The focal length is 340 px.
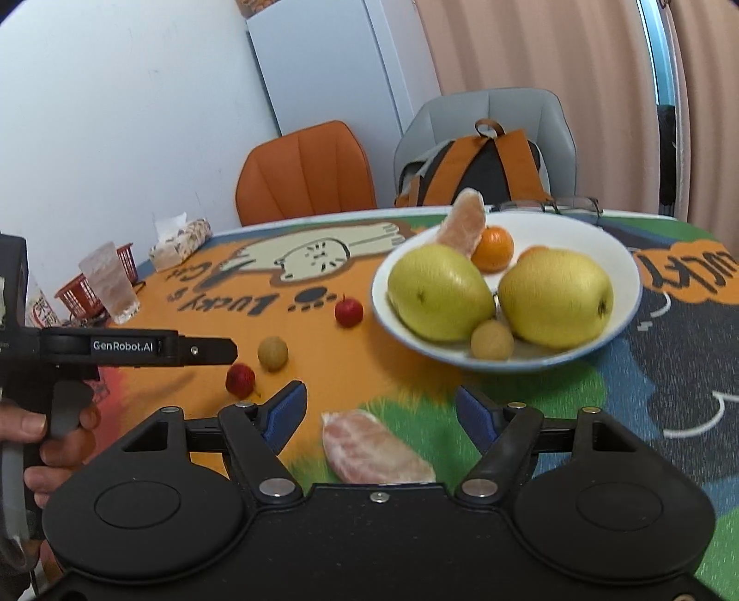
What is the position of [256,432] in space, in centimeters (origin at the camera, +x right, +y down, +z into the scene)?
(-3.0, 3.1, 7.7)

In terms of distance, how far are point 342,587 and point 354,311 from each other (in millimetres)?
255

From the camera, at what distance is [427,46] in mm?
1118

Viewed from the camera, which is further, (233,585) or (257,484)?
(257,484)

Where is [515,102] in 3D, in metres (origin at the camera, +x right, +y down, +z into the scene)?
(0.319, -0.477, 0.661)

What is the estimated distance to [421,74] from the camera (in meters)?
1.043

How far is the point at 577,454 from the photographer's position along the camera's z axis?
6.4cm

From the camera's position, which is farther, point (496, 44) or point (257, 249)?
point (496, 44)

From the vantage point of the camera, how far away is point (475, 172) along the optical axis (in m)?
0.657

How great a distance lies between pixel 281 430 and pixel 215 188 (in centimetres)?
110.5

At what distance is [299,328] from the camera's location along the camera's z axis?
313mm

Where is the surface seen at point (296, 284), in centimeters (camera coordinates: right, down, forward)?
(-9.6, -2.4, 38.9)

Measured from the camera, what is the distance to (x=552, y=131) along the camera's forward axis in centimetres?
59.3

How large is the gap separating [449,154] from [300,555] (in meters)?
0.780

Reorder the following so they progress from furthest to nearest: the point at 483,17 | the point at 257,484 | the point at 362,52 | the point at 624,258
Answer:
the point at 483,17 → the point at 362,52 → the point at 624,258 → the point at 257,484

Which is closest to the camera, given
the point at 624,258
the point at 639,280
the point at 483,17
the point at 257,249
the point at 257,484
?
the point at 257,484

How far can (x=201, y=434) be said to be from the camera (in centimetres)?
8.2

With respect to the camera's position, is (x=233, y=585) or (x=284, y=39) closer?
(x=233, y=585)

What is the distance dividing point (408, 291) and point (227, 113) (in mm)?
1144

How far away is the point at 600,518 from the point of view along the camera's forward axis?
4.1 cm

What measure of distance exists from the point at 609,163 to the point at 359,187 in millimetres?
1033

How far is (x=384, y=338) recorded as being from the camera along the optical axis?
0.886 feet

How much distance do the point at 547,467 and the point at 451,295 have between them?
0.373 feet
